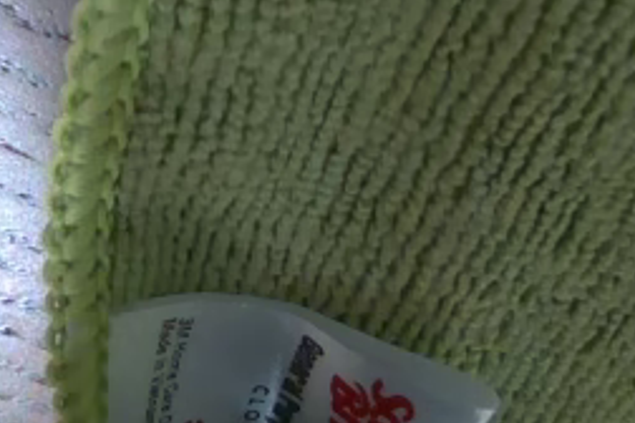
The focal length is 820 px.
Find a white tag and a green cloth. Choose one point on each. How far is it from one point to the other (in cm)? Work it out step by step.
White tag: at (250, 381), depth ≈ 8.1 cm
Green cloth: at (593, 79), depth ≈ 6.5 cm
Gap across the image ≈ 3.9 cm
Depth gap = 8.1 − 6.5 = 1.6 cm
Distance = √(gap across the image² + depth gap²) = √(3.9² + 1.6²) = 4.2 cm
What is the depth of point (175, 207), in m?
0.071
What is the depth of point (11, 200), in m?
0.072
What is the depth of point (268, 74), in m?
0.066
